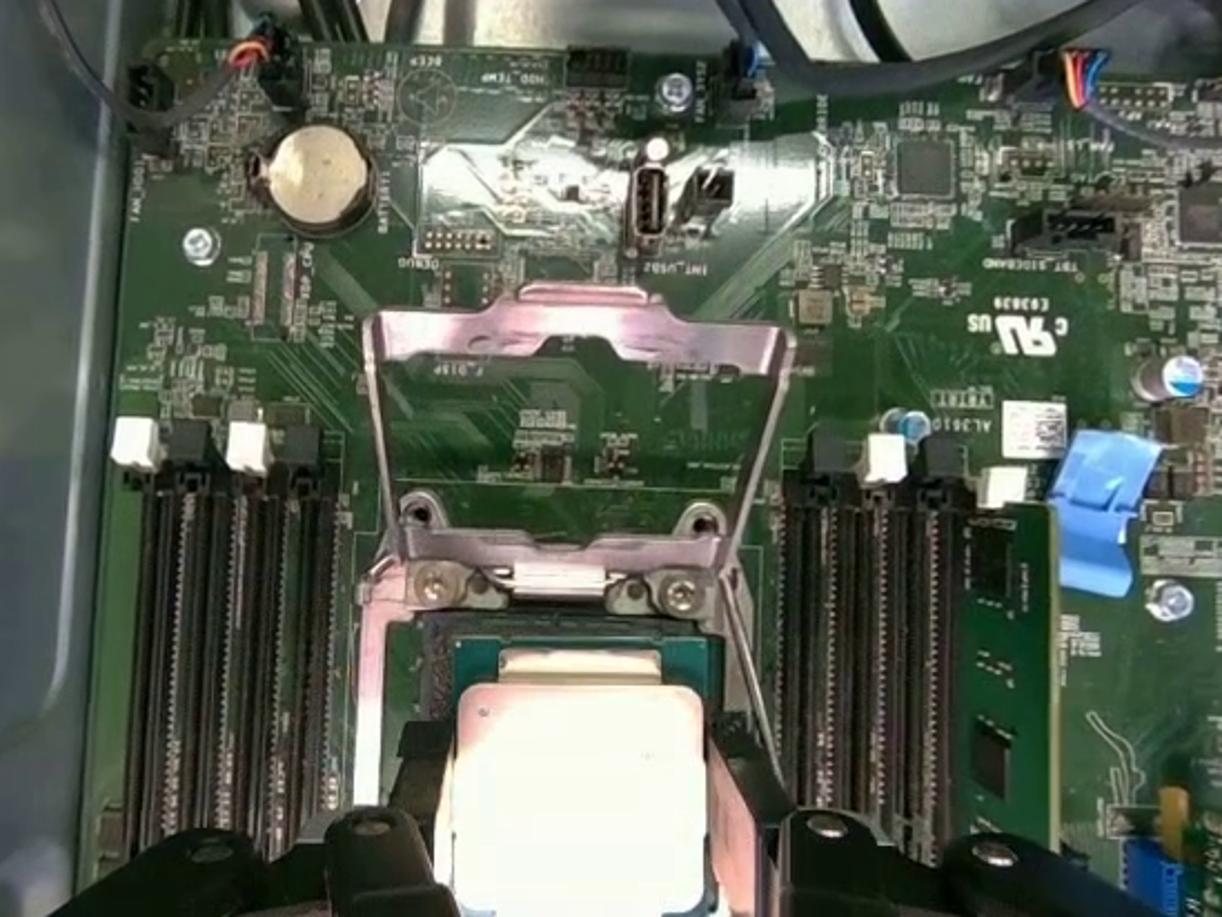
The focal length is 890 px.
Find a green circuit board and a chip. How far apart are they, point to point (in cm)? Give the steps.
Green circuit board: pixel (860, 232), depth ≈ 17.8 cm
Chip: pixel (924, 161), depth ≈ 17.9 cm
Offset across the image ≈ 2.0 cm
Depth offset = 17.9 − 17.8 = 0.1 cm
Total distance = √(offset across the image² + depth offset²) = √(2.0² + 0.1²) = 2.0 cm
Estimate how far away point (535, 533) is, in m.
0.173
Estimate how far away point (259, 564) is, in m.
0.170
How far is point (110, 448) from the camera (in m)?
0.173
